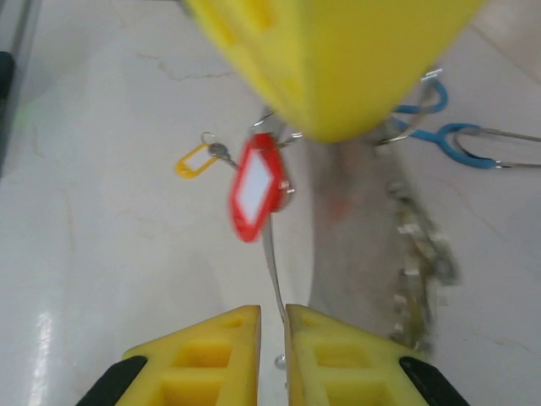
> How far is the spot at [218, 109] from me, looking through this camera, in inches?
~14.1 inches.
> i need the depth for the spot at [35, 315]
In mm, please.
~209 millimetres.
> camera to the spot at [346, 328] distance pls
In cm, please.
~7.6 centimetres.
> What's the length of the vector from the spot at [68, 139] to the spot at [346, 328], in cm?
~31.6 centimetres.
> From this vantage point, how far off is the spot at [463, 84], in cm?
~47.7 centimetres.
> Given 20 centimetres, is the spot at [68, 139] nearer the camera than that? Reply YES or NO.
NO.
